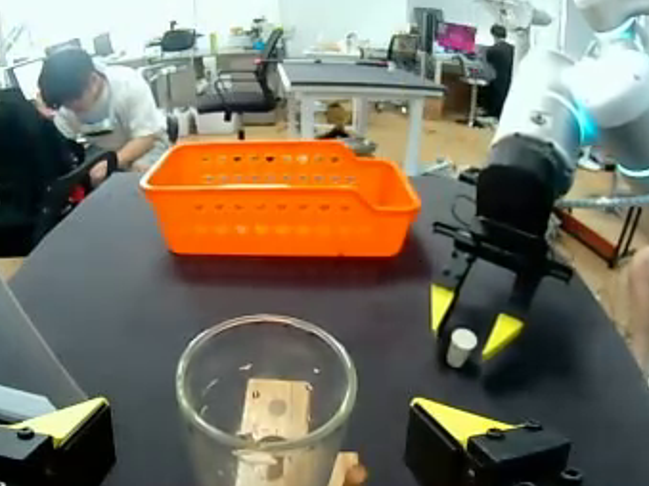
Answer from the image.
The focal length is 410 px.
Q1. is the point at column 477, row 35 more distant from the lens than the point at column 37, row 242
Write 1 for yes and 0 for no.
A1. 1

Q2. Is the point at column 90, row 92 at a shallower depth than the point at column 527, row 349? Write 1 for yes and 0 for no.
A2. 0

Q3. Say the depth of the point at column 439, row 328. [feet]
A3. 1.1

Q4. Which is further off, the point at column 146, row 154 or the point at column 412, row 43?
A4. point at column 412, row 43

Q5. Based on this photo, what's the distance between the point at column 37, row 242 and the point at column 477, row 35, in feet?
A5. 17.8

